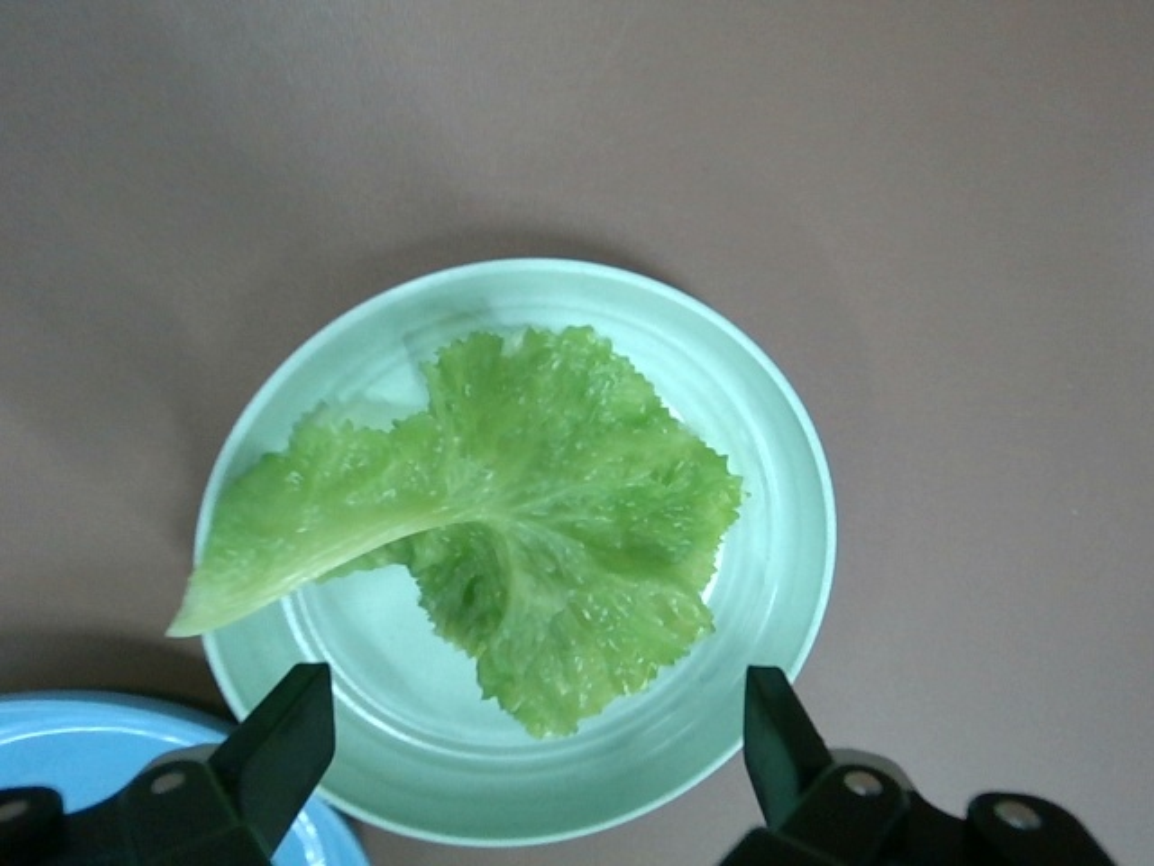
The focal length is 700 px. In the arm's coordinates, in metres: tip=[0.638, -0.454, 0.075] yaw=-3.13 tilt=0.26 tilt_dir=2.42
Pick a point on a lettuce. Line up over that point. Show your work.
Lettuce: at (554, 513)
Spot straight below the gripper: (514, 596)
Error right in the image ≈ 0.013 m
Error up in the image ≈ 0.024 m
Image right, in the arm's axes = (cos(yaw), sin(yaw)) = (cos(-3.13), sin(-3.13)) = (-1.000, -0.012)
Image up, in the arm's axes = (-sin(yaw), cos(yaw)) = (0.012, -1.000)
Move = error right × image right + error up × image up = 0.013 × (-1.000, -0.012) + 0.024 × (0.012, -1.000) = (-0.013, -0.024) m
Target = tip + move = (0.638, -0.454) + (-0.013, -0.024) = (0.625, -0.478) m
Distance to move = √((-0.013)² + (-0.024)²) = 0.027 m
Lined up before the move (within 0.02 m)? 0.027 ≥ 0.02, so no
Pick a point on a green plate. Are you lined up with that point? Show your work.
Green plate: at (435, 765)
Spot straight below the gripper: (514, 596)
Error right in the image ≈ -0.030 m
Error up in the image ≈ -0.068 m
Image right, in the arm's axes = (cos(yaw), sin(yaw)) = (cos(-3.13), sin(-3.13)) = (-1.000, -0.012)
Image up, in the arm's axes = (-sin(yaw), cos(yaw)) = (0.012, -1.000)
Move = error right × image right + error up × image up = -0.030 × (-1.000, -0.012) + (-0.068) × (0.012, -1.000) = (0.029, 0.068) m
Target = tip + move = (0.638, -0.454) + (0.029, 0.068) = (0.667, -0.386) m
Distance to move = √(0.029² + 0.068²) = 0.074 m
Lined up (within 0.02 m)? 0.074 ≥ 0.02, so no
